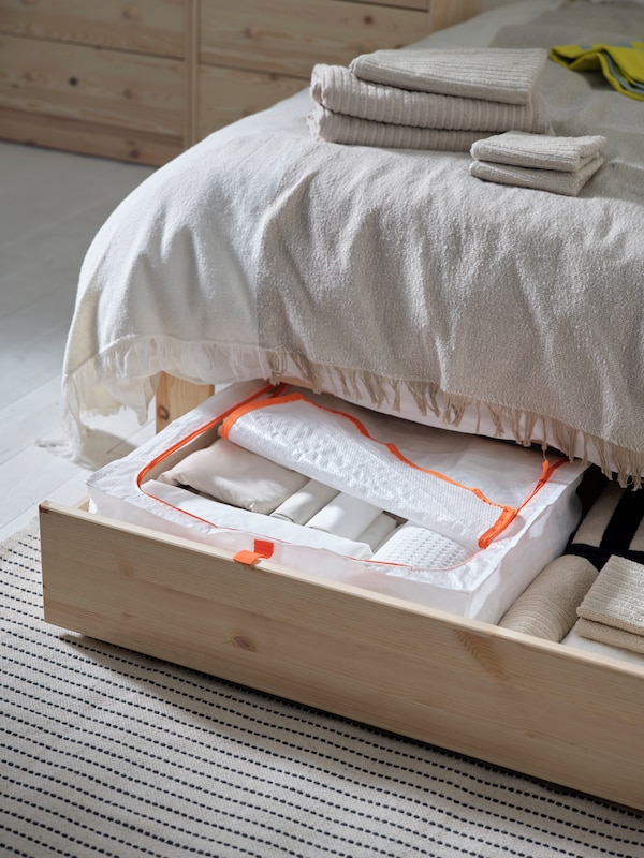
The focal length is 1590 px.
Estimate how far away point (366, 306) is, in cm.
215.5
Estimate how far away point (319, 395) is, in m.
2.319
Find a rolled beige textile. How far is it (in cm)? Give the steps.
Position in the image: (552, 600)
Opposite edges: (521, 631), (589, 561)
Span in the image = √((589 − 521)² + (631 − 561)²) = 98 px
Actual span ≈ 12.1 cm
Distance = focal length × actual span / span in the image = 1590 × 12.1 / 98 = 196.3 cm
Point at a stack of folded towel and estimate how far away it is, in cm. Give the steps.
Position in the image: (429, 98)
Opposite edges: (313, 108), (535, 91)
Span in the image = √((535 − 313)² + (108 − 91)²) = 223 px
Actual span ≈ 32.3 cm
Distance = focal length × actual span / span in the image = 1590 × 32.3 / 223 = 230.3 cm
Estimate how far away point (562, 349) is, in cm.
206.1
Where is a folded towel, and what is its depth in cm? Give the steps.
Position in the image: (420, 105)
Opposite edges: (310, 88), (549, 124)
Span in the image = √((549 − 310)² + (124 − 88)²) = 242 px
Actual span ≈ 34.9 cm
Distance = focal length × actual span / span in the image = 1590 × 34.9 / 242 = 229.3 cm
